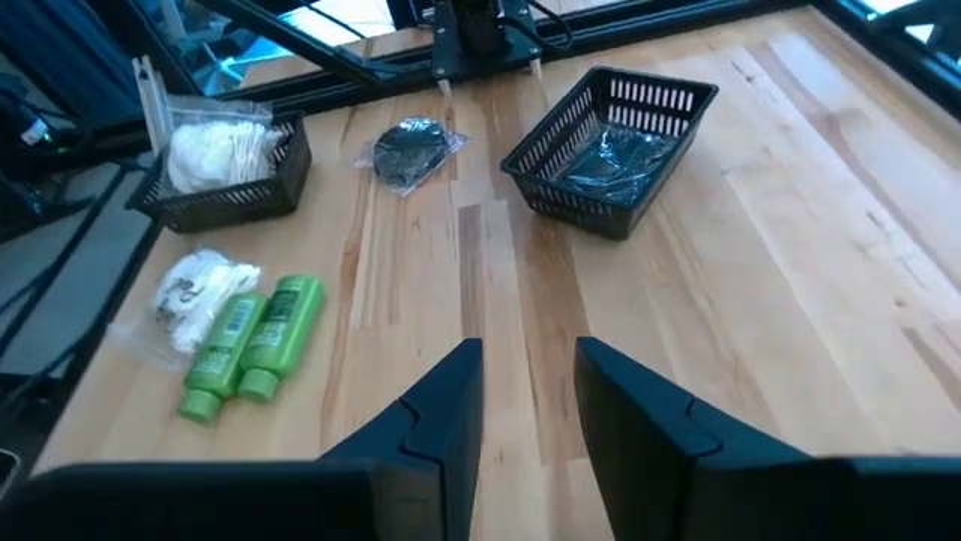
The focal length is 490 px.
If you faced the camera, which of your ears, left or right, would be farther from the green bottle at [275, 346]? left
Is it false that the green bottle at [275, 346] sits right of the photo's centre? yes
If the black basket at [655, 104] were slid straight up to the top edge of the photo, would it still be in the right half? yes
